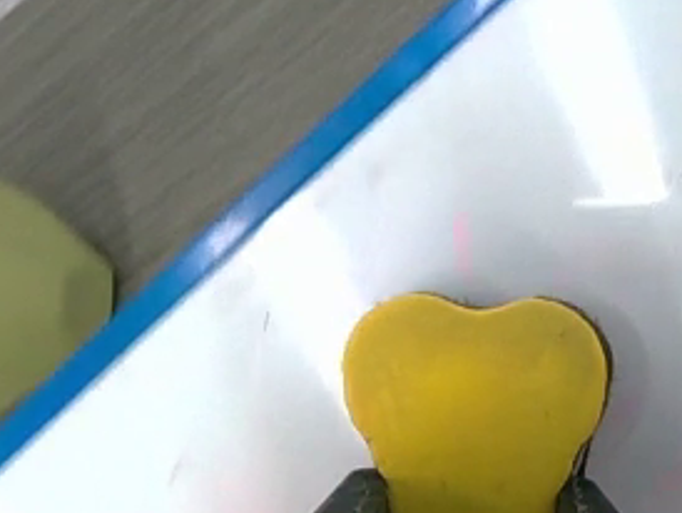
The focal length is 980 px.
pixel (397, 160) camera range: 145 mm
distant one of pixel (516, 327), pixel (6, 135): pixel (6, 135)
camera range to pixel (110, 140): 364 mm
